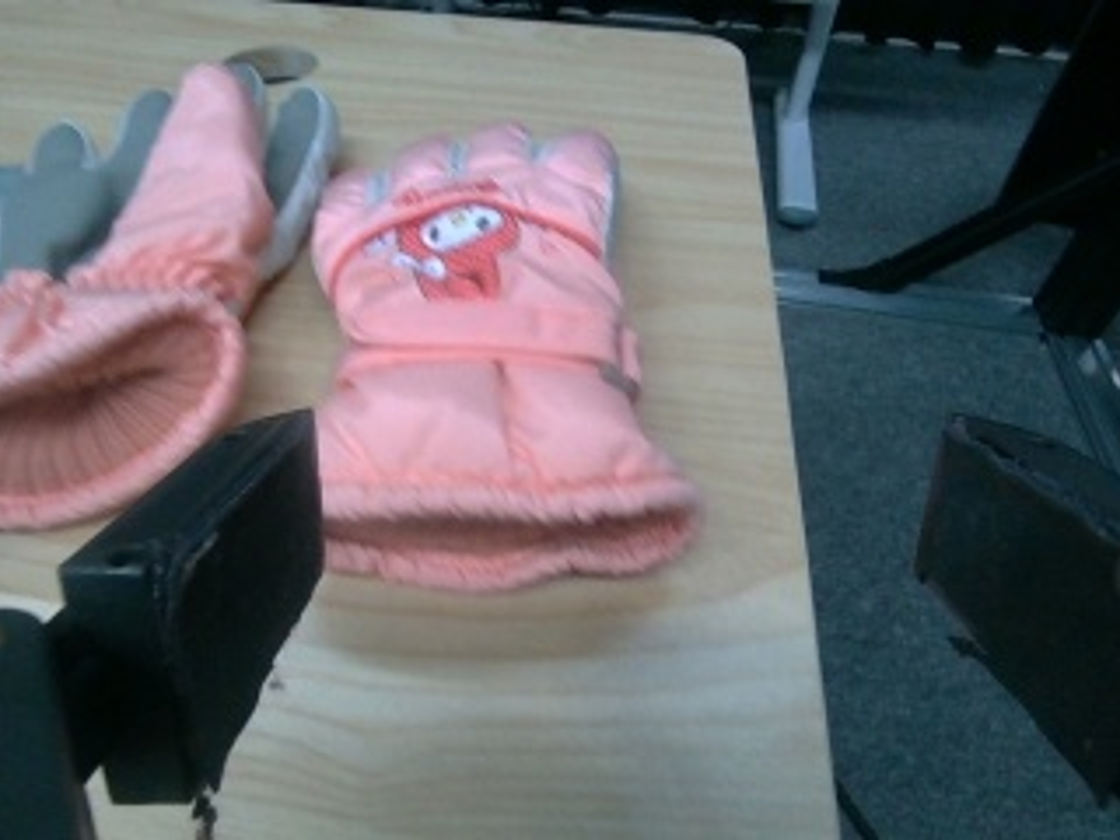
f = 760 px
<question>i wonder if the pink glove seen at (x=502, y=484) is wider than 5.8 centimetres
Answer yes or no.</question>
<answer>Yes</answer>
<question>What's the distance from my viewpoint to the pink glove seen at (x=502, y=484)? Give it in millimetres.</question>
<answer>165</answer>
